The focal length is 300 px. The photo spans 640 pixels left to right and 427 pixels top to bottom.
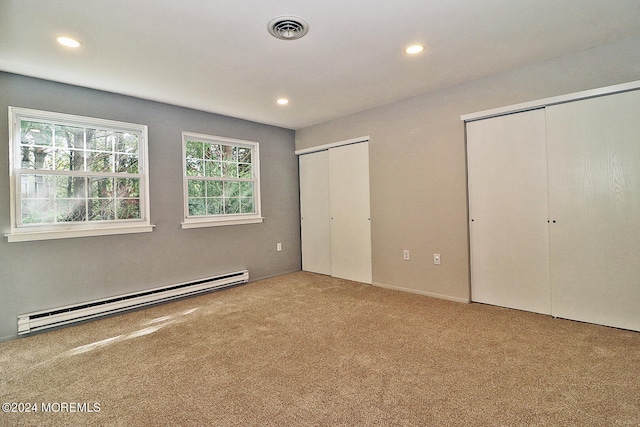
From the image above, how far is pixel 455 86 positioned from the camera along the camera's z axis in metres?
3.34

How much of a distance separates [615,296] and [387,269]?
215 centimetres

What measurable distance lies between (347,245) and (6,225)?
12.1 ft

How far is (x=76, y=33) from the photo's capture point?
2146mm

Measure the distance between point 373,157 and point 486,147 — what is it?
4.46 feet

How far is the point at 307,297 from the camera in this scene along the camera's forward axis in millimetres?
3668

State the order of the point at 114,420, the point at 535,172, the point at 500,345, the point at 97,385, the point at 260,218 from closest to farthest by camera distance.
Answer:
1. the point at 114,420
2. the point at 97,385
3. the point at 500,345
4. the point at 535,172
5. the point at 260,218

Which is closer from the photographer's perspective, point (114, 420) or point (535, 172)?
point (114, 420)

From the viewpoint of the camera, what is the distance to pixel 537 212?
2.92 metres

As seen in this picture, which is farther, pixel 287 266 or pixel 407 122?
pixel 287 266

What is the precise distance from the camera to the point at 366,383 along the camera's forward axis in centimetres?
187

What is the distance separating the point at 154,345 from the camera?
8.16 ft

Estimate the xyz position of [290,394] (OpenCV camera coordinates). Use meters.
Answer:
(-0.18, 1.08, 1.80)

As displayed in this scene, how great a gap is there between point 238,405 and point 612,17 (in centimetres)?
357

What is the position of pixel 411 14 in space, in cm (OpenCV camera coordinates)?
(62, -134, 204)

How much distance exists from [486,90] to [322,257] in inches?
123

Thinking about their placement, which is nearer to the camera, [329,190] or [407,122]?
[407,122]

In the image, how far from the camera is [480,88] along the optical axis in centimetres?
318

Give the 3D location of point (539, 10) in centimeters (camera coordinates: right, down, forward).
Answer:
(148, -137, 204)

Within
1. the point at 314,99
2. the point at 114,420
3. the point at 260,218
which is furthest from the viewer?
the point at 260,218

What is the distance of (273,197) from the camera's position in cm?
482

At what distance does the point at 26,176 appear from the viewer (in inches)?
111

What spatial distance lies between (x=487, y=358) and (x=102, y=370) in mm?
2708
